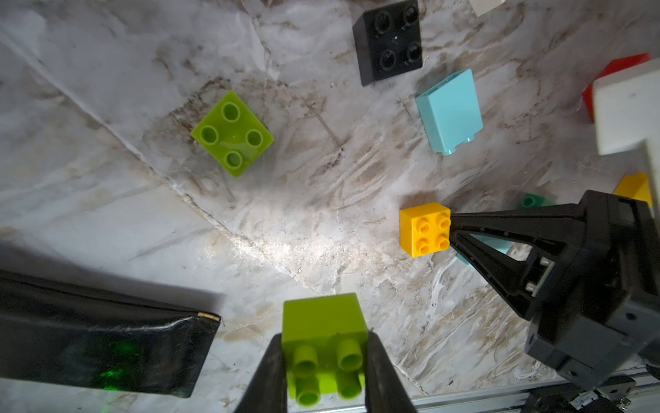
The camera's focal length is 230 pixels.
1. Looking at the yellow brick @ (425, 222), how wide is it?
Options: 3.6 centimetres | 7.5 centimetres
3.6 centimetres
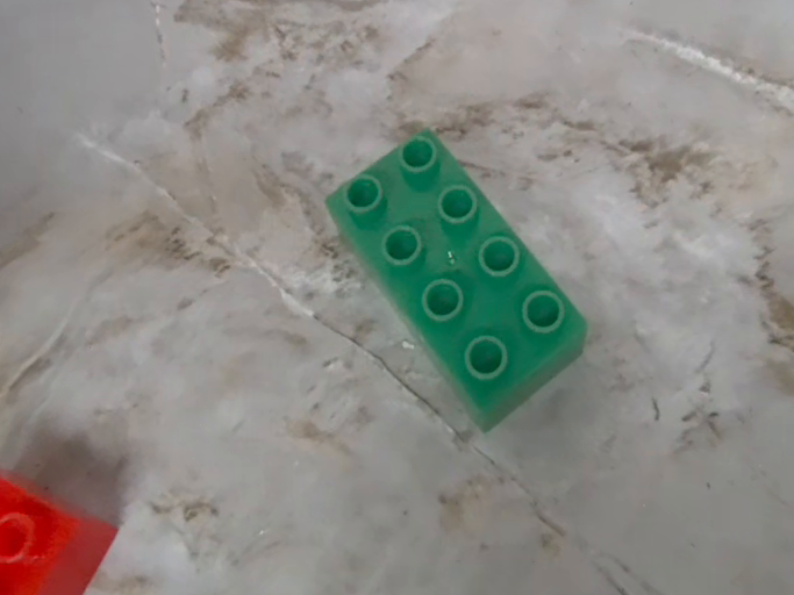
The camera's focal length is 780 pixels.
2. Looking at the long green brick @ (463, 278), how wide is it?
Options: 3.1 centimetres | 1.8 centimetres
3.1 centimetres
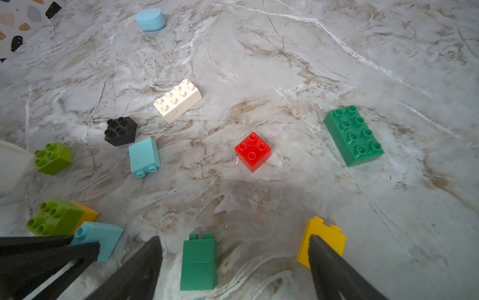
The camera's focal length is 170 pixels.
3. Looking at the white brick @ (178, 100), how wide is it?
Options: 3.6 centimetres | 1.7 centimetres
3.6 centimetres
